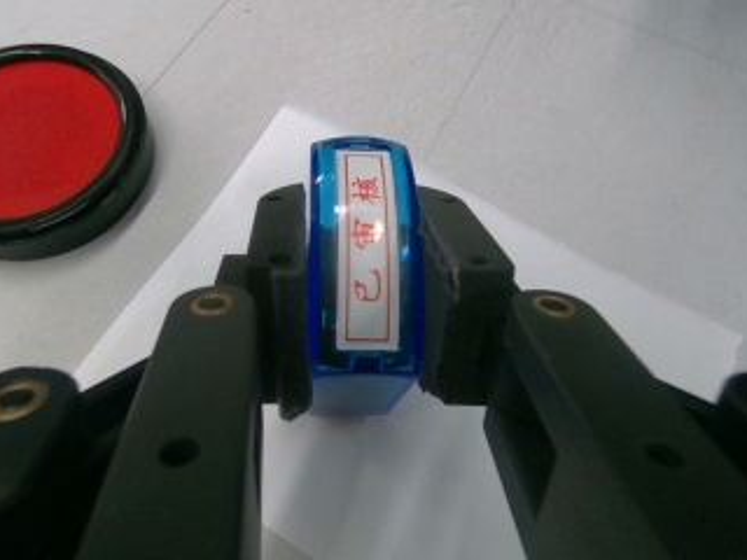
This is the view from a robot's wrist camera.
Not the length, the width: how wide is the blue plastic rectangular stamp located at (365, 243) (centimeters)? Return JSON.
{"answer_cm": 1.9}

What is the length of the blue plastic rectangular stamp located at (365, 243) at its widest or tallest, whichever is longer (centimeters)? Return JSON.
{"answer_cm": 5.7}

